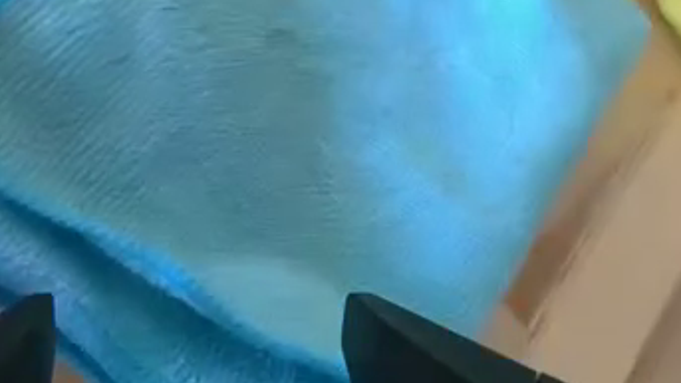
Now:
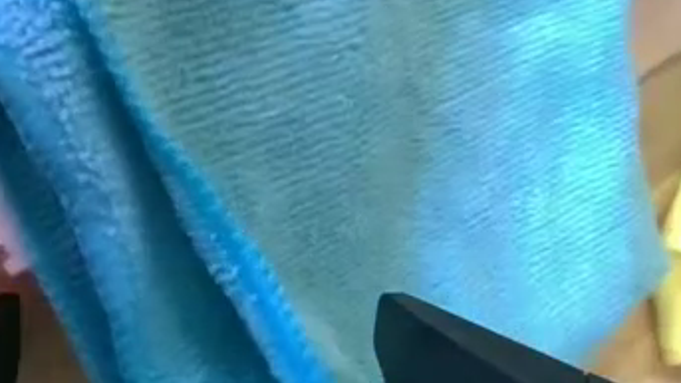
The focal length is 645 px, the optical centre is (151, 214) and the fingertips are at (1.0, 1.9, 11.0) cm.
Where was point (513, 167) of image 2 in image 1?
[421, 36]
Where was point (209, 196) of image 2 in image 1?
[117, 239]
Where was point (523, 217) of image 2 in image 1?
[451, 73]
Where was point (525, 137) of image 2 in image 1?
[425, 2]
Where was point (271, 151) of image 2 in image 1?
[170, 165]
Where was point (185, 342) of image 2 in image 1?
[161, 337]
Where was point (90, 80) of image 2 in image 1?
out of view
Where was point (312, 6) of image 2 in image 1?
[146, 43]
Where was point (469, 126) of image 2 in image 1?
[360, 26]
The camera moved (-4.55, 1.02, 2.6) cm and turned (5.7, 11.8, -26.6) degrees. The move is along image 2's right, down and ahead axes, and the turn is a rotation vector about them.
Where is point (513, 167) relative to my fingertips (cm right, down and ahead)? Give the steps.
Same point in image 1: (421, 36)
Lens distortion: small
With the camera's turn undone = (421, 36) rotated by (-5.7, -11.8, 26.6) degrees = (309, 210)
Disparity in x = 309 − 513 = -204 px
Pixels from centre = 309 − 151 = 158 px
Depth = (focal length × move right − pixels from centre × move ahead) ÷ disparity = (645 × (-4.55) − 158 × 2.6) ÷ (-204) = (-2934.75 − 410.8) ÷ (-204) = -3345.55 ÷ (-204) = 16.4 cm
Right of the camera = (x − centre x) × depth ÷ focal length = (513 − 151) × 16.4 ÷ 645 = 9.2 cm
Down from the camera = (y − centre y) × depth ÷ focal length = (167 − 214) × 16.4 ÷ 645 = -1.2 cm
From the fingertips = (right, down, depth) − fingertips = (9.2, -1.2, 16.4) − (1.0, 1.9, 11.0) = (8.2, -3.1, 5.4) cm
Would closing now pinch that exact spot? no
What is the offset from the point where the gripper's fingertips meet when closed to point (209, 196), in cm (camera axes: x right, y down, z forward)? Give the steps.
Same point in image 1: (117, 239)
Lens distortion: small
With the camera's turn undone = (117, 239) rotated by (-5.7, -11.8, 26.6) degrees = (-39, 254)
Disparity in x = -39 − 209 = -248 px
Pixels from centre = -39 − 151 = -190 px
Depth = (focal length × move right − pixels from centre × move ahead) ÷ disparity = (645 × (-4.55) − (-190) × 2.6) ÷ (-248) = (-2934.75 − (-494)) ÷ (-248) = -2440.75 ÷ (-248) = 9.8 cm
Right of the camera = (x − centre x) × depth ÷ focal length = (209 − 151) × 9.8 ÷ 645 = 0.9 cm
Down from the camera = (y − centre y) × depth ÷ focal length = (196 − 214) × 9.8 ÷ 645 = -0.3 cm
From the fingertips = (right, down, depth) − fingertips = (0.9, -0.3, 9.8) − (1.0, 1.9, 11.0) = (-0.1, -2.2, -1.2) cm
Would closing now pinch that exact spot? no
